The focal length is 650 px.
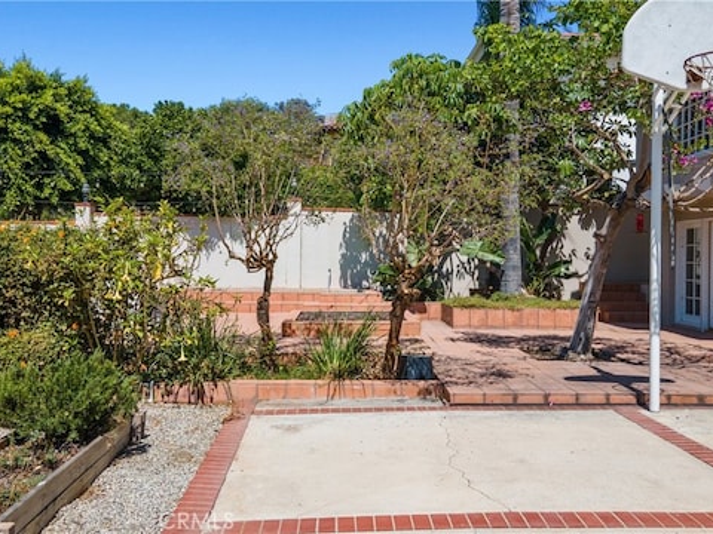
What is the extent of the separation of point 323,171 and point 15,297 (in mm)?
4339

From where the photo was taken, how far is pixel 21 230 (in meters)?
7.06

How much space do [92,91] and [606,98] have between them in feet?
61.8

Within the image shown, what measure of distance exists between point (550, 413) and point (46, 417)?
4672 millimetres

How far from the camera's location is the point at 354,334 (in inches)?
311

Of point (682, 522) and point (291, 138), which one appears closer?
point (682, 522)

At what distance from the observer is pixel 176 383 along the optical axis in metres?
7.05

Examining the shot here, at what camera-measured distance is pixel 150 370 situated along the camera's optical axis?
720 cm

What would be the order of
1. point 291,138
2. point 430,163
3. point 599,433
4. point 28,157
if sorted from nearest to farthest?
point 599,433 → point 430,163 → point 291,138 → point 28,157

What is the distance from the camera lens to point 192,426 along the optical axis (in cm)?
617

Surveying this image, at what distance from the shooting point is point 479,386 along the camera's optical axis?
7404mm

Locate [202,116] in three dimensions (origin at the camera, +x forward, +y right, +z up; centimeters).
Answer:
(1025, -241, 237)

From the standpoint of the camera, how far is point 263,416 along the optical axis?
258 inches

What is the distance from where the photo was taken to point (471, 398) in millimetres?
6976

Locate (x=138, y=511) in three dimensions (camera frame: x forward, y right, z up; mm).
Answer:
(4183, -1394, -1566)

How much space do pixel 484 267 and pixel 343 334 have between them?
9.97 metres

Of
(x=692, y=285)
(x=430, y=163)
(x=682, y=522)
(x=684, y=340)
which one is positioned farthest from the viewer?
(x=692, y=285)

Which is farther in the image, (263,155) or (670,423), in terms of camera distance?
(263,155)

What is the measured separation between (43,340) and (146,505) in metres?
3.08

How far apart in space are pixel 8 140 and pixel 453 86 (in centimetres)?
1358

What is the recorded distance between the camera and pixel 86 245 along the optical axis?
665 cm

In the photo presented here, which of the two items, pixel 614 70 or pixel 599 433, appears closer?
pixel 599 433

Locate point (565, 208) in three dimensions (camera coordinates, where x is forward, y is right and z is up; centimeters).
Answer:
(1014, 322, 91)
